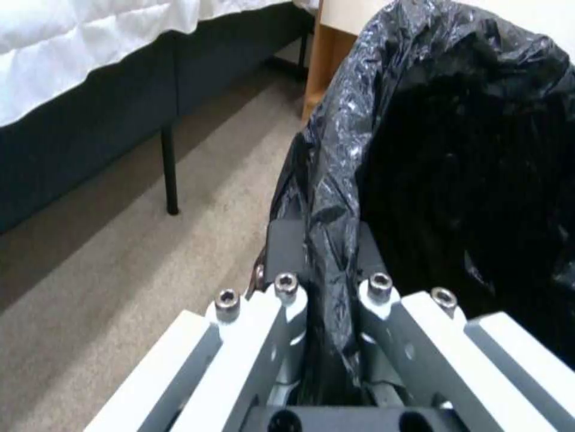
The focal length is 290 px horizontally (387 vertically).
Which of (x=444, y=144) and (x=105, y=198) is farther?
(x=105, y=198)

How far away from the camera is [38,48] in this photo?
26.8 cm

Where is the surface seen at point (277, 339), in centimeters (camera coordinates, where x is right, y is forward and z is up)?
(-0.2, 8.0, -2.5)

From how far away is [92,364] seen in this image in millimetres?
457

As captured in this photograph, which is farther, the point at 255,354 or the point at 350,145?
the point at 350,145

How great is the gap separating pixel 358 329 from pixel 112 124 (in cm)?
46.9

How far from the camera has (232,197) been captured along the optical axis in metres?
0.780

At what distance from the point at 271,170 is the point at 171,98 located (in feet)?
1.261

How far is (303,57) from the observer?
1.429 meters

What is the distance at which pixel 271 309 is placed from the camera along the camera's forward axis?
8.1 centimetres

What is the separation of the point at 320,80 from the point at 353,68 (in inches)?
44.41

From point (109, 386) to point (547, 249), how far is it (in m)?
0.536

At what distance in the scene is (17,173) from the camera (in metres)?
0.332

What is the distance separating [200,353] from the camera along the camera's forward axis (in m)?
0.075

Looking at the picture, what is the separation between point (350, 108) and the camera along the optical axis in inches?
4.40

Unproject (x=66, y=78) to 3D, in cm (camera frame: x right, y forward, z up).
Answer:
(-22.8, 30.1, 10.5)

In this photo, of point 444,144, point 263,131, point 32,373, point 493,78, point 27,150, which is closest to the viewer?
point 493,78

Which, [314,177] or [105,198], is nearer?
[314,177]

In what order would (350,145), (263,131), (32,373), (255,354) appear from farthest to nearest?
(263,131)
(32,373)
(350,145)
(255,354)

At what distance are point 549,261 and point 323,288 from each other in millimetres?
191

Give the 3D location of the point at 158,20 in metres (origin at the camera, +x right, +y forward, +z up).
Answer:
(-0.178, 0.406, 0.202)

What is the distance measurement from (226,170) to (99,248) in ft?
1.182

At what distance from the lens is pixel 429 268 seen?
22.2 cm
